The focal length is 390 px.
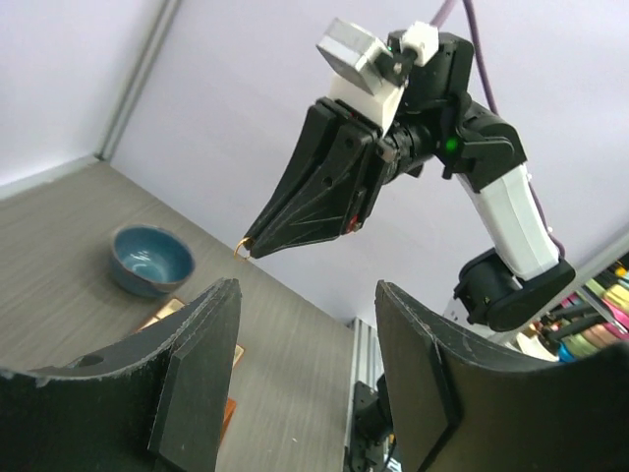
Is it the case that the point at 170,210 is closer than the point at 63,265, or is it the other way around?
the point at 63,265

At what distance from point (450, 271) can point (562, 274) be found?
44.5 cm

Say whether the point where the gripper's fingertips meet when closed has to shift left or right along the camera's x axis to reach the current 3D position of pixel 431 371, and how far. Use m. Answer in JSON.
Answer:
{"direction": "right", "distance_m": 0.028}

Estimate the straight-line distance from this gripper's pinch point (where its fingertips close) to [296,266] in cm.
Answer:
79.2

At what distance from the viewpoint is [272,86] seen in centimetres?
77.9

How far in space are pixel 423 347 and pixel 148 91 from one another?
0.894 metres

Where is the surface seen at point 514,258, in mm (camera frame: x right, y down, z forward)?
(235, 24, 454)

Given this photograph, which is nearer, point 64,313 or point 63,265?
point 64,313

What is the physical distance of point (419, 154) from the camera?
0.349 metres

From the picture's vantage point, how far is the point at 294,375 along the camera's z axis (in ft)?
2.375

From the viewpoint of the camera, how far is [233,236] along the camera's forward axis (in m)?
0.937

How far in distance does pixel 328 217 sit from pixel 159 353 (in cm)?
24.6

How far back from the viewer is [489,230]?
1.443 feet

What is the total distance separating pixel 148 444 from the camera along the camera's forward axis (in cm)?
6.7

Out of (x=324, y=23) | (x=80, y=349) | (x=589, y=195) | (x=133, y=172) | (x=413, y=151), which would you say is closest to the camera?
(x=413, y=151)

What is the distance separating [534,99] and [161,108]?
2.464 ft

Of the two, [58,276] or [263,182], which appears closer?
[58,276]

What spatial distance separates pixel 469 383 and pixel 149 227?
0.703 metres

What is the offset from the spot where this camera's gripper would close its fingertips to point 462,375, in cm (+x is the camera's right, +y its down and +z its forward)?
(2.8, 0.5, -8.5)

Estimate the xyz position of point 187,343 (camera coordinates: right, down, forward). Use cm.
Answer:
(-2.8, 2.3, 8.4)

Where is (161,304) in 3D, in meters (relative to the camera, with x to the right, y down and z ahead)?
(-0.263, 0.113, 0.658)

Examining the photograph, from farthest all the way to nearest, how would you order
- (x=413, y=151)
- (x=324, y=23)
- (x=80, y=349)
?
(x=324, y=23) → (x=80, y=349) → (x=413, y=151)

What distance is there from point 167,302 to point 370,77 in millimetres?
553

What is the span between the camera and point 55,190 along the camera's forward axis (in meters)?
0.704

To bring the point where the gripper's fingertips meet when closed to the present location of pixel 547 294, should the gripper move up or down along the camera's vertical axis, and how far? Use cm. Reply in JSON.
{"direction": "down", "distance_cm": 5.1}

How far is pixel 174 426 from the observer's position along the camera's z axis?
77 millimetres

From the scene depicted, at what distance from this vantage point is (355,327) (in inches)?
38.13
